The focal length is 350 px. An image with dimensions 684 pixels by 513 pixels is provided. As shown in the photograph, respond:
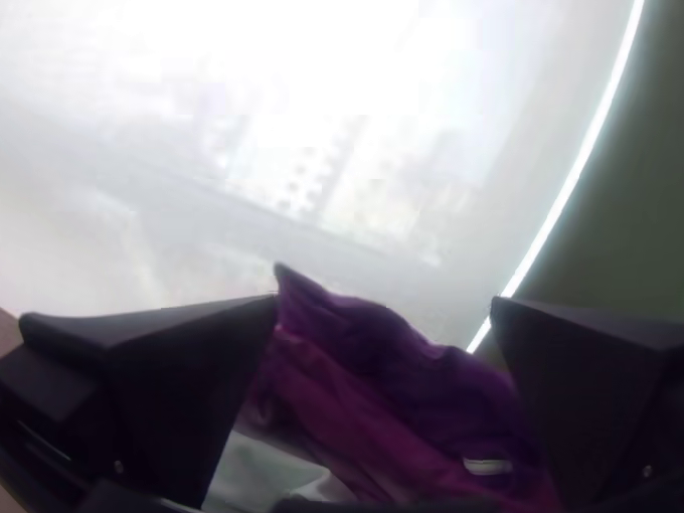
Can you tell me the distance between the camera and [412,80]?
0.434m

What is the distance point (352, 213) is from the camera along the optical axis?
50.8cm

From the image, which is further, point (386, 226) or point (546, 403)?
point (386, 226)

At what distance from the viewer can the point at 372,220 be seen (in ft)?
1.692

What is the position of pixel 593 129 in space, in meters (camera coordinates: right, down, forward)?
(0.457, -0.224, 0.476)

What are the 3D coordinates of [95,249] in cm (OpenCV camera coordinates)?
(-41.1, 0.3, 46.5)

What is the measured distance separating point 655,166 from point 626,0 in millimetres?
378

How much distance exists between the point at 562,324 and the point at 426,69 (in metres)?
0.466

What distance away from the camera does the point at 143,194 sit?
47.5 cm

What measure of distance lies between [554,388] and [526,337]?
1.8 centimetres

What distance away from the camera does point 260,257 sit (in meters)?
0.524

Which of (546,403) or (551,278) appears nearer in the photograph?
(546,403)

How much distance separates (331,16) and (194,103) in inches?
8.86

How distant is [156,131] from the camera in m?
0.441

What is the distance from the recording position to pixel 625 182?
0.429 metres

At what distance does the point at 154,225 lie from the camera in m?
0.489

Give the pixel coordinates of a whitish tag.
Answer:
(487, 467)
